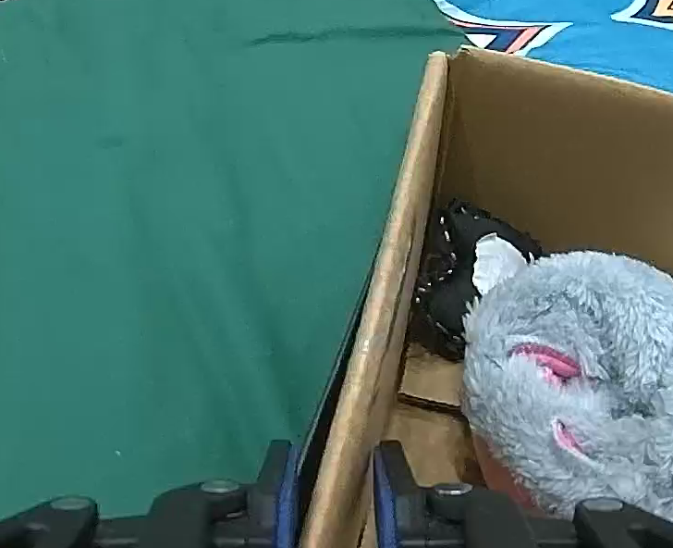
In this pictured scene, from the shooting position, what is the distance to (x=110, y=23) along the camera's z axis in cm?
42.6

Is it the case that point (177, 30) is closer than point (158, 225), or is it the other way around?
point (158, 225)

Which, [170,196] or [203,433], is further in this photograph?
[170,196]

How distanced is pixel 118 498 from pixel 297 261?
122 millimetres

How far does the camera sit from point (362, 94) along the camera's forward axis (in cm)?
36.2

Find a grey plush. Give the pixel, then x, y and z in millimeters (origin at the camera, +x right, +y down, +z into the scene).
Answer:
[601,388], at (70, 30, 170)

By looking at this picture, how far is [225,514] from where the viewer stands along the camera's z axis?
0.099 metres

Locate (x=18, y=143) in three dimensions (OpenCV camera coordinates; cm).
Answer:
(-17.7, -7.3, 35.2)

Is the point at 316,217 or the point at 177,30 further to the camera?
the point at 177,30

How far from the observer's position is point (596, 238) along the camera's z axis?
0.238 meters

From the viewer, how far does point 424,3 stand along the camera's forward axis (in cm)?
42.2

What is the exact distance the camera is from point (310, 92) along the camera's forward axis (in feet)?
1.204

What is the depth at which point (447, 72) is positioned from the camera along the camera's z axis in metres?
0.206

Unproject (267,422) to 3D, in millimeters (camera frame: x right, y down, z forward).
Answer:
(-24, 52, 239)

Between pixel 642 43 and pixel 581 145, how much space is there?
0.242 meters

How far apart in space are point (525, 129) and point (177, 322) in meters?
0.152

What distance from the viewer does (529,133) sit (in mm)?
215

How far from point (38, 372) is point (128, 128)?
0.153 m
